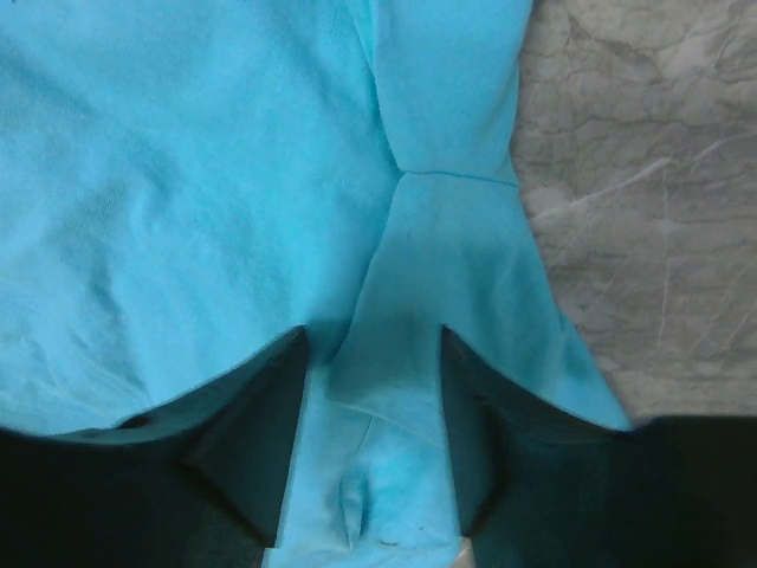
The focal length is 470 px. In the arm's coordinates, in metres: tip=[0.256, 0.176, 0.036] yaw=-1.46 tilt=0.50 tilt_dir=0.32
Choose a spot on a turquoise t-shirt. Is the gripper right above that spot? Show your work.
Turquoise t-shirt: pixel (402, 285)
Where the gripper would land: (371, 339)
Gap right in the image ≈ 0.009 m
Gap up in the image ≈ 0.017 m
Image right, in the arm's axes = (cos(yaw), sin(yaw)) = (cos(-1.46), sin(-1.46)) = (0.111, -0.994)
Image up, in the arm's axes = (-sin(yaw), cos(yaw)) = (0.994, 0.111)
Move = gap right · image right + gap up · image up = 0.009 · (0.111, -0.994) + 0.017 · (0.994, 0.111) = (0.018, -0.007) m
New position = tip + move = (0.256, 0.176) + (0.018, -0.007) = (0.274, 0.169) m
Length of the move = √(0.018² + (-0.007)²) = 0.019 m
Lined up (within 0.02 m)? 0.019 < 0.02, so yes
